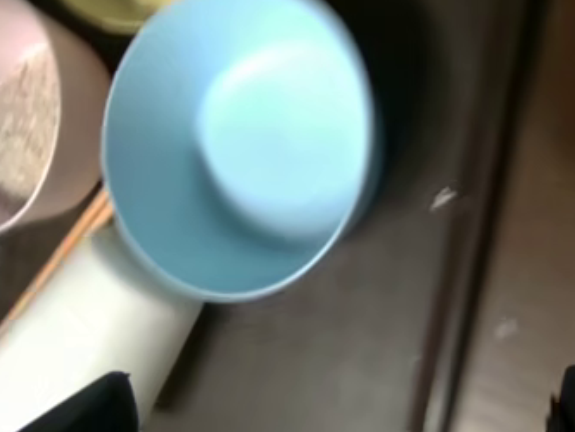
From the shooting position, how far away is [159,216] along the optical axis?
0.247m

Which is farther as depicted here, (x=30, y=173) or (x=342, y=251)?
(x=30, y=173)

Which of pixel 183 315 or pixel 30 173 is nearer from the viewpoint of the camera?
pixel 183 315

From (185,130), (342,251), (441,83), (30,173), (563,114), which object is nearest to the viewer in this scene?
(563,114)

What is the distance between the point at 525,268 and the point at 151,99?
0.555 ft

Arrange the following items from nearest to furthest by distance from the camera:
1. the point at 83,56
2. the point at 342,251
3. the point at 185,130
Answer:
1. the point at 342,251
2. the point at 185,130
3. the point at 83,56

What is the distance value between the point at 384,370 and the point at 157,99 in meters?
0.151

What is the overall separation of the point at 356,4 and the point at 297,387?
0.554ft

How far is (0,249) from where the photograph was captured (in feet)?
1.145

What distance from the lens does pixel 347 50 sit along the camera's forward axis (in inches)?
7.56

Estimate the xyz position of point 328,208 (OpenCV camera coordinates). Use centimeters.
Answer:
(1.8, -0.3, 23.9)

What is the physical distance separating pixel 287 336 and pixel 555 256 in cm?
11.9

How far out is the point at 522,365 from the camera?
204mm

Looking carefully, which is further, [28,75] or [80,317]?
[28,75]

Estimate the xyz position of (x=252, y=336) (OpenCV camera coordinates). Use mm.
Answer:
(-15, 56, 263)

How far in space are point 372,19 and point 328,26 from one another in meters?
0.047

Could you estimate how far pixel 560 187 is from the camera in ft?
0.644

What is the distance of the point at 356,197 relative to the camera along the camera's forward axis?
19.3 cm

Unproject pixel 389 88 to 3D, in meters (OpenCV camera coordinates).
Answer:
(0.042, -0.052, 0.228)

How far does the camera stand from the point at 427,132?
0.722ft

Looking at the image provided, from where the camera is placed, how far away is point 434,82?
219 mm

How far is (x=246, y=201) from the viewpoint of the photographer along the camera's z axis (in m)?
0.261

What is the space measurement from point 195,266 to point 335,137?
79mm
